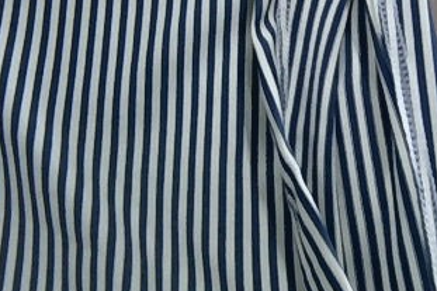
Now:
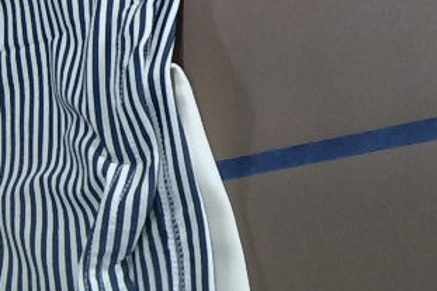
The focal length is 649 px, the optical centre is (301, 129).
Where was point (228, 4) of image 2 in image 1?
out of view
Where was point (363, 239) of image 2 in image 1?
out of view
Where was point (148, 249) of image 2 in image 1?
out of view
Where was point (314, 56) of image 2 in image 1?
out of view
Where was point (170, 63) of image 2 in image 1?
out of view
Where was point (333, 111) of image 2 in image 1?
out of view
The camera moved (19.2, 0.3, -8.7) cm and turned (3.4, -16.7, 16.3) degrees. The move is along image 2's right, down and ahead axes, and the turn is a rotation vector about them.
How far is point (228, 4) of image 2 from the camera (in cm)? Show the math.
In image 1: out of view, so can't triangulate
Depth by eye ≈ 33.4 cm
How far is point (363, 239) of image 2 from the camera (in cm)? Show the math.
In image 1: out of view, so can't triangulate
Depth by eye ≈ 27.3 cm
